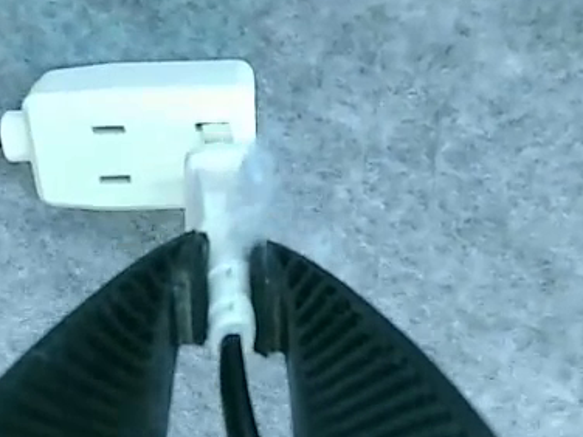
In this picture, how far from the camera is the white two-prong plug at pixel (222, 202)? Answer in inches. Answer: 5.2 inches
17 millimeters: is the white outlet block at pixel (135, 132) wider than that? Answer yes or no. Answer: Yes
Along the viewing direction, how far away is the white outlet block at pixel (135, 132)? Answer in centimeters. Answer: 14.7 centimeters
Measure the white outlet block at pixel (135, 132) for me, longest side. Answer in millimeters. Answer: 57 millimeters
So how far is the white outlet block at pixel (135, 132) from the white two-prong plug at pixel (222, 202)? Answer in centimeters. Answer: 2.8 centimeters
